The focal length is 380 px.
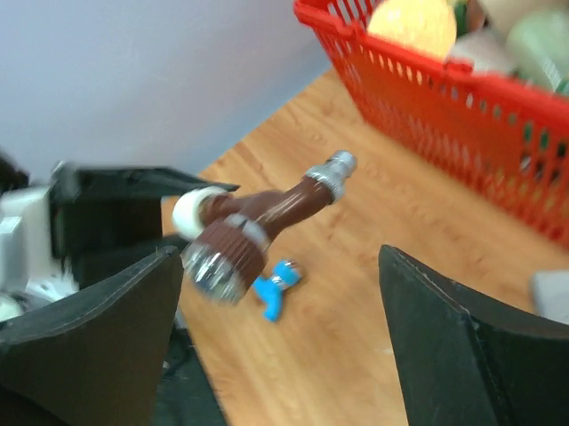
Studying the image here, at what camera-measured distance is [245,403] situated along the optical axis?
48.4 cm

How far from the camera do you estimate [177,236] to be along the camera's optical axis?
0.972ft

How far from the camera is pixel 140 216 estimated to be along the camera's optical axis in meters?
0.310

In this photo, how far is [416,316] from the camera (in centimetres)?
10.6

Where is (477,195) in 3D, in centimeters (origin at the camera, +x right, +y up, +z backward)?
(25.8, 2.3, -50.9)

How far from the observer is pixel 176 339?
57.6cm

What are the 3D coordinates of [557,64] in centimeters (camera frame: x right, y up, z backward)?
(26.4, 14.4, -36.6)

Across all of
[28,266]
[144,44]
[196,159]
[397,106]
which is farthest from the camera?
[196,159]

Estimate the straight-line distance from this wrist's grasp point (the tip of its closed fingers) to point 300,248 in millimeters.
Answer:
437

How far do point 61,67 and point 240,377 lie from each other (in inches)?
22.22

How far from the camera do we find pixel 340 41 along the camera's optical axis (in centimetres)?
48.2

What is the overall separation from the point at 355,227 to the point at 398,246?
0.072 meters

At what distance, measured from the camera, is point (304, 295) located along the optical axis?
0.536 metres

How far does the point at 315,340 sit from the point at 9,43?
62.6 centimetres

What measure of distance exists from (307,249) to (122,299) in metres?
0.490

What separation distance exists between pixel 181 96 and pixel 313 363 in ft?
1.805

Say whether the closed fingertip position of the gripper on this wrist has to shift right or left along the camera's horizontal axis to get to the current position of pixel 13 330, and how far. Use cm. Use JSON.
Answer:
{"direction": "left", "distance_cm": 4.3}

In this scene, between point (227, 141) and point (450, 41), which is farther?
point (227, 141)

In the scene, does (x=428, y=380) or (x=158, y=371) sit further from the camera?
(x=158, y=371)

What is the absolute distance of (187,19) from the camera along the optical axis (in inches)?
26.47

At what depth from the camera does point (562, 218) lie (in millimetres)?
378

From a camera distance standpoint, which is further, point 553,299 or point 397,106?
point 397,106

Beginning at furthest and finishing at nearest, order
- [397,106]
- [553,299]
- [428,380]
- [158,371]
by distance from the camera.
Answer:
[397,106]
[553,299]
[158,371]
[428,380]

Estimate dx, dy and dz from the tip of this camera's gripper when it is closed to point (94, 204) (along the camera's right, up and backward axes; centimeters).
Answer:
(-12.8, 2.3, -12.0)

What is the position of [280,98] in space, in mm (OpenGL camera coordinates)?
(-9, 258, -858)

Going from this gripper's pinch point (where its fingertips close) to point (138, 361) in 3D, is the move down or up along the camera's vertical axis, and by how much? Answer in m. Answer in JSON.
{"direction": "down", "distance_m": 0.024}

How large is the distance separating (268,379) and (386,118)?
0.403 m
